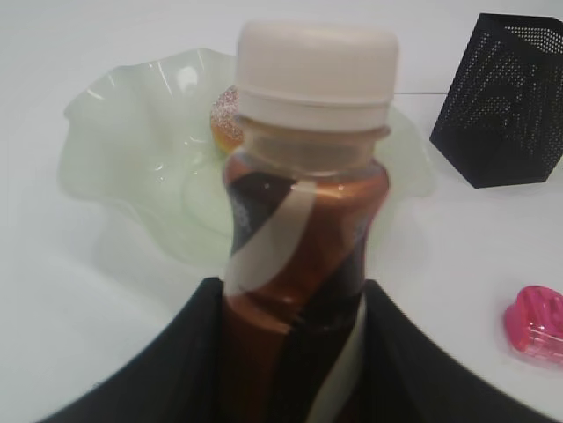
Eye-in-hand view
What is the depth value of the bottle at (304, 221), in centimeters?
8.0
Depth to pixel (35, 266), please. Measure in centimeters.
23.4
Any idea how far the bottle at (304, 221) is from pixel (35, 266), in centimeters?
20.8
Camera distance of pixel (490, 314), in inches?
9.8
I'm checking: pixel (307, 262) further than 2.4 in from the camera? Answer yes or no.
Yes.
